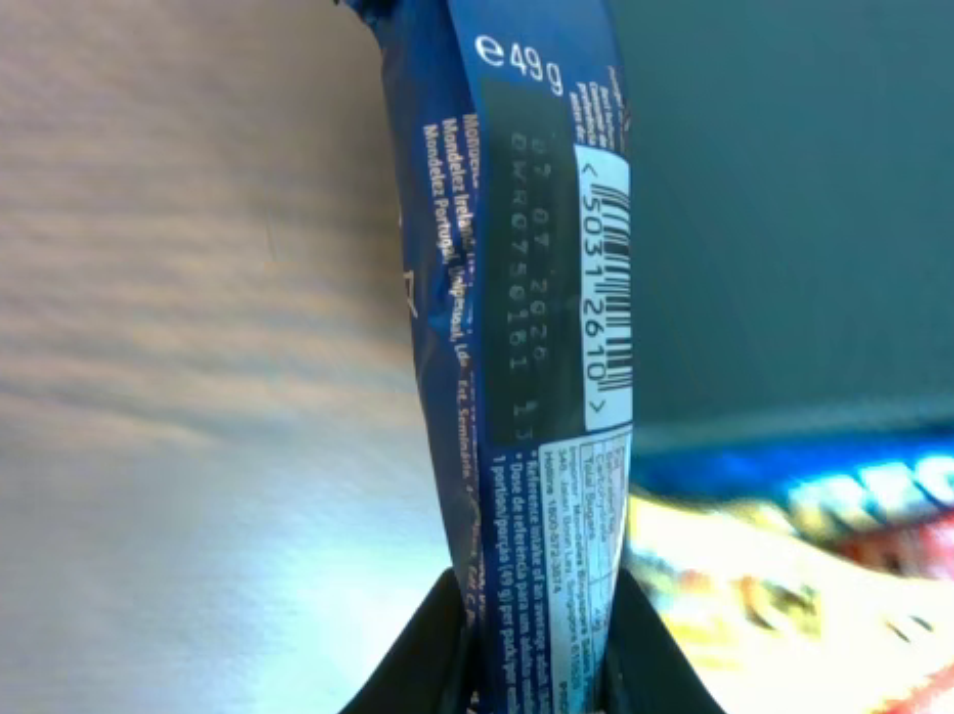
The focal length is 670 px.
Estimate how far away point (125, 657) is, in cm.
20.4
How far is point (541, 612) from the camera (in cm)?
6.6
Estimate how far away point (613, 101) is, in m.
0.07
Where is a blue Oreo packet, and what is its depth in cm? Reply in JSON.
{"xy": [506, 84], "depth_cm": 6.5}
